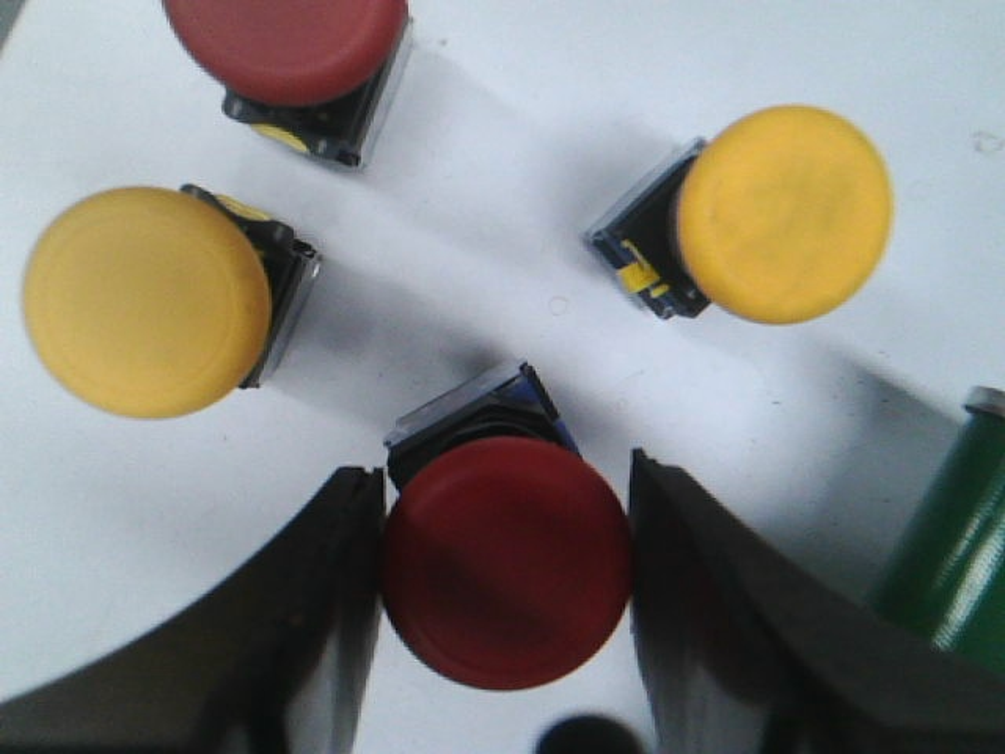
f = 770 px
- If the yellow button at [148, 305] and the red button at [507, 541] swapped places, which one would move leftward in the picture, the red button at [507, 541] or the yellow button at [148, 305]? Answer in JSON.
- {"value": "the red button"}
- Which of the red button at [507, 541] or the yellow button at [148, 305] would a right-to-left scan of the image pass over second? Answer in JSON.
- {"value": "the yellow button"}
